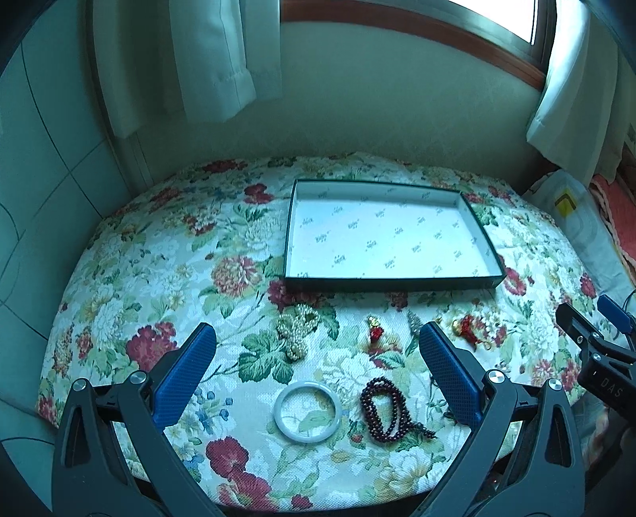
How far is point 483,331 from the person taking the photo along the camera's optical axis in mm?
272

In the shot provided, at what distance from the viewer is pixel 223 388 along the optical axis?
0.749 feet

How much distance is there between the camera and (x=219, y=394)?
0.732 feet

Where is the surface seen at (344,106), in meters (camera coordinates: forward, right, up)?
(0.523, 0.066, 0.372)

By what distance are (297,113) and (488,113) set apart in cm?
56.4

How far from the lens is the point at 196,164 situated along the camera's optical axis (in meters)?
0.566

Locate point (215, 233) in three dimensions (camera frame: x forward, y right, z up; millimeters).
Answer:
(379, -169, 39)

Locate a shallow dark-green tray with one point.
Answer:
(390, 283)

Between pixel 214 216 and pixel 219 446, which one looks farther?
pixel 214 216

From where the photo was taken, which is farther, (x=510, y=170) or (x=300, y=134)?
(x=510, y=170)

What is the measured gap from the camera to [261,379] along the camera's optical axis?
239 mm

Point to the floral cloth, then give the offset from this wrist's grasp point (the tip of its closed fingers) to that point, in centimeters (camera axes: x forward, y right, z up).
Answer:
[159,278], offset (18.5, -24.0, 0.1)

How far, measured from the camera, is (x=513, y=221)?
43.0 centimetres

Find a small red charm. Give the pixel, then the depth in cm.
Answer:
[375, 333], 26.4 cm

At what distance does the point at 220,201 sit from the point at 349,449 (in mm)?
457

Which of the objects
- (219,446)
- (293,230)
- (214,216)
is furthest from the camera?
(214,216)

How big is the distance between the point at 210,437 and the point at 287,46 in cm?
70.6

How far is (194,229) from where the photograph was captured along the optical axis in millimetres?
384

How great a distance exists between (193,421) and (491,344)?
1.265 feet

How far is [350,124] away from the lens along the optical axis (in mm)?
559

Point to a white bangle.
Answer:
(307, 411)
